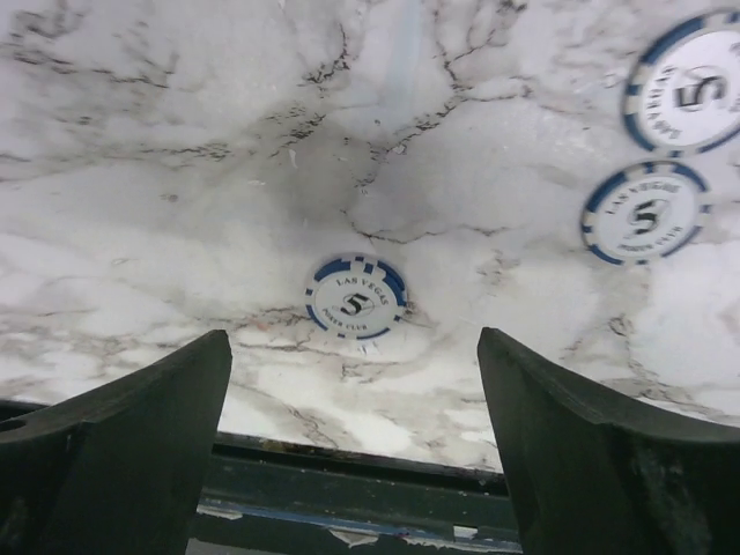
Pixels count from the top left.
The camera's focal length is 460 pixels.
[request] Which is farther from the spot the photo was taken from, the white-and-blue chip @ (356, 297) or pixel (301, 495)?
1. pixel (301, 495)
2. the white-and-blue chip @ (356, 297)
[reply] 1
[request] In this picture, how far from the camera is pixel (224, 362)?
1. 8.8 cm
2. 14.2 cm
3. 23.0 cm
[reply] 2
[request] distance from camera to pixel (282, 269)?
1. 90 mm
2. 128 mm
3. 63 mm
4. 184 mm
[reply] 4
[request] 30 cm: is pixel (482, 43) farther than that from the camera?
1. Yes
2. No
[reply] 2
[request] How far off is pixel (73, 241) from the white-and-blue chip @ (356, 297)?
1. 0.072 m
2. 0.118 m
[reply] 2
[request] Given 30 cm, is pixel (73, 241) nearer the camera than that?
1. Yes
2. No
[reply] 1
